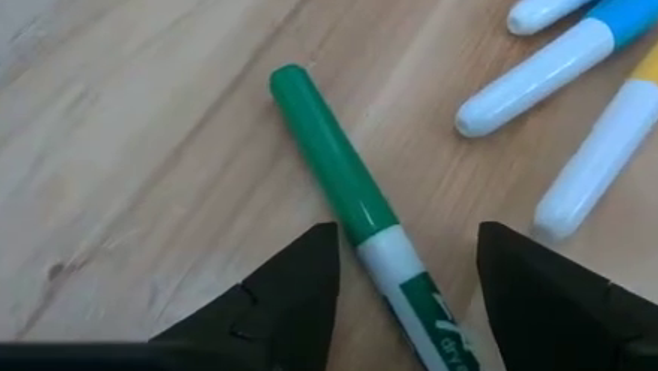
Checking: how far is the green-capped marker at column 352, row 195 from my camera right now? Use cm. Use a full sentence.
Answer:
The estimated depth of the green-capped marker at column 352, row 195 from the camera is 9.2 cm.
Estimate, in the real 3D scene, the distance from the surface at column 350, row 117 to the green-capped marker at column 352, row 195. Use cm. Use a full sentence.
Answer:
The real-world distance between the surface at column 350, row 117 and the green-capped marker at column 352, row 195 is approximately 2.0 cm.
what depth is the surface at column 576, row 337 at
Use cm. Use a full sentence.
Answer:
Looking through the camera, the surface at column 576, row 337 is about 6.5 cm away.
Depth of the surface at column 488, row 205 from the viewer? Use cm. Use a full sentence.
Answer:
The depth of the surface at column 488, row 205 is 9.7 cm.
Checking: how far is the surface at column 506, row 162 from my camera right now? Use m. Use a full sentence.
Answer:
In camera coordinates, the surface at column 506, row 162 has a depth of 0.100 m.
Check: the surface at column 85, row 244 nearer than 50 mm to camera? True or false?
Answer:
False.
